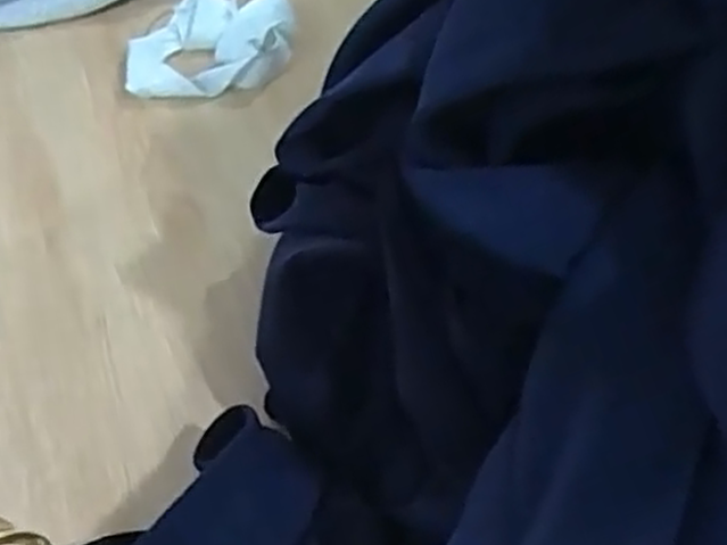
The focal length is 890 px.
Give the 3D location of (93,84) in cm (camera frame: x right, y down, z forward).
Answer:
(-18.5, -12.9, 59.7)

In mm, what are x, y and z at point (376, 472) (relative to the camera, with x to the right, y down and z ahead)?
(5, 81, 360)

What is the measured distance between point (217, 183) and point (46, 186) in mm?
112

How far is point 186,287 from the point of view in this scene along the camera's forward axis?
48.9cm

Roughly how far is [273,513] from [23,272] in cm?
24.4

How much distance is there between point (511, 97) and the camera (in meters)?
0.27

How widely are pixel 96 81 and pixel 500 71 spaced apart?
0.40m

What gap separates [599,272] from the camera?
0.26 metres

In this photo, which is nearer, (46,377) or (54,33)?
(46,377)

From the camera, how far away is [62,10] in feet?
2.13

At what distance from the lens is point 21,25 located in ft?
2.15

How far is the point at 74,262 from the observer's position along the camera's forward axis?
0.50 metres

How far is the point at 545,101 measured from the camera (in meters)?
0.27

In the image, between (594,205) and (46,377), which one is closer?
(594,205)

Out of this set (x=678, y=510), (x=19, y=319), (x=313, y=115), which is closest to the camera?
(x=678, y=510)

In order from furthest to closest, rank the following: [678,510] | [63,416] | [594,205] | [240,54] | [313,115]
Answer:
[240,54]
[63,416]
[313,115]
[594,205]
[678,510]

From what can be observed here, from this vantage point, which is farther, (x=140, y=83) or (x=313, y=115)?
(x=140, y=83)

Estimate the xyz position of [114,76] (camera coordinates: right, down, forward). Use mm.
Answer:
(-169, -133, 594)

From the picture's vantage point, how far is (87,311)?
1.571 feet

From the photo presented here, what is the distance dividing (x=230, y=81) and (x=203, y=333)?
203 millimetres

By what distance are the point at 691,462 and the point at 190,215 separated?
35.6cm

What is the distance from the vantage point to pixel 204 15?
0.62m

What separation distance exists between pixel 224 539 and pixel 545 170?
17.1cm
